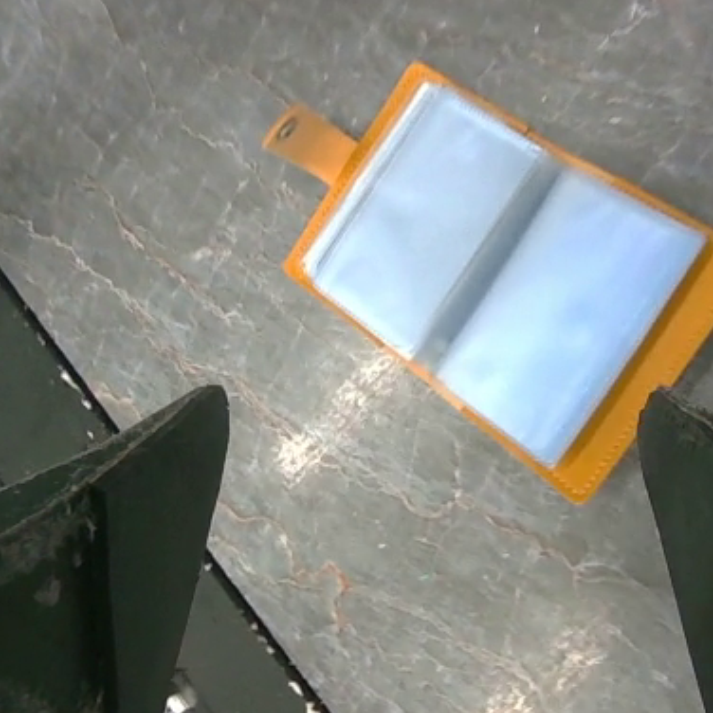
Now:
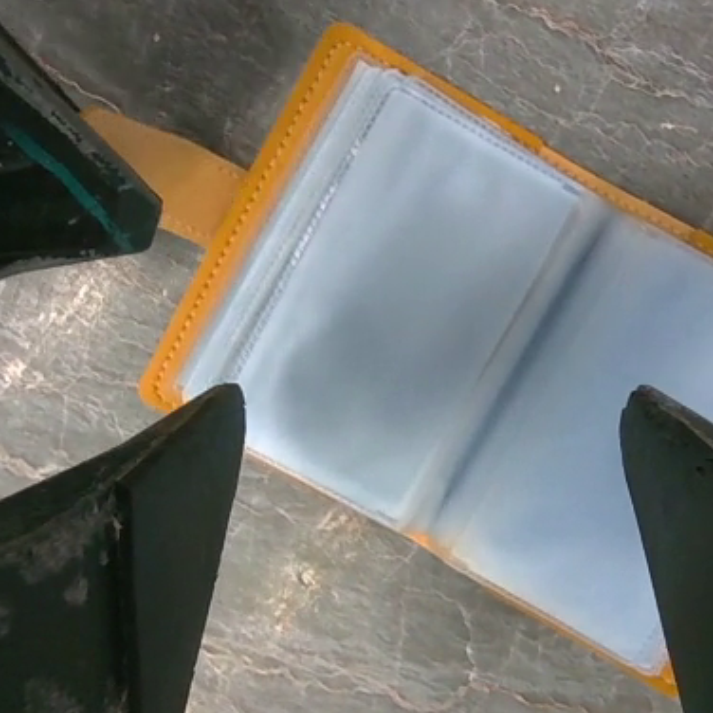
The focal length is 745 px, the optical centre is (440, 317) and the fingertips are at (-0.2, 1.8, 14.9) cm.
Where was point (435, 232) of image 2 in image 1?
[451, 176]
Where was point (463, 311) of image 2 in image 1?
[463, 224]
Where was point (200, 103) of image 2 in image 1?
[341, 109]
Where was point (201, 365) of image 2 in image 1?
[318, 252]
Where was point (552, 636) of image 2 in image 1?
[516, 474]
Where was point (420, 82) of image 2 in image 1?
[456, 93]
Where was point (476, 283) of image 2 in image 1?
[472, 207]
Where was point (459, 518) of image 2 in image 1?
[451, 363]
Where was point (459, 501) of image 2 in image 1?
[453, 351]
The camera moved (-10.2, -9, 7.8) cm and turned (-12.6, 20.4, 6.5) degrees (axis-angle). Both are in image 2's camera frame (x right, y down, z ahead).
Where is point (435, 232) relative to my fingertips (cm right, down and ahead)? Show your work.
Same point in image 1: (451, 176)
Lens distortion: small
Corrected for the turn = (451, 176) rotated by (12.6, -20.4, -6.5) degrees = (136, -6)
Parallax in x = 136 − 435 = -299 px
Pixels from centre = 136 − 440 = -304 px
Depth = (focal length × move right − pixels from centre × move ahead) ÷ parallax = (745 × (-10.2) − (-304) × 7.8) ÷ (-299) = (-7599 − (-2371.2)) ÷ (-299) = -5227.8 ÷ (-299) = 17.5 cm
Right of the camera = (x − centre x) × depth ÷ focal length = (435 − 440) × 17.5 ÷ 745 = -0.1 cm
Down from the camera = (y − centre y) × depth ÷ focal length = (232 − 317) × 17.5 ÷ 745 = -2.0 cm
Offset = (right, down, depth) − fingertips = (-0.1, -2.0, 17.5) − (-0.2, 1.8, 14.9) = (0.1, -3.8, 2.6) cm
Between the fingers? no
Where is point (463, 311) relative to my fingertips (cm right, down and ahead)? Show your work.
Same point in image 1: (463, 224)
Lens distortion: small
Corrected for the turn = (463, 224) rotated by (12.6, -20.4, -6.5) degrees = (159, 52)
Parallax in x = 159 − 463 = -304 px
Pixels from centre = 159 − 440 = -281 px
Depth = (focal length × move right − pixels from centre × move ahead) ÷ parallax = (745 × (-10.2) − (-281) × 7.8) ÷ (-304) = (-7599 − (-2191.8)) ÷ (-304) = -5407.2 ÷ (-304) = 17.8 cm
Right of the camera = (x − centre x) × depth ÷ focal length = (463 − 440) × 17.8 ÷ 745 = 0.5 cm
Down from the camera = (y − centre y) × depth ÷ focal length = (311 − 317) × 17.8 ÷ 745 = -0.1 cm
Offset = (right, down, depth) − fingertips = (0.5, -0.1, 17.8) − (-0.2, 1.8, 14.9) = (0.7, -1.9, 2.9) cm
Between the fingers? no
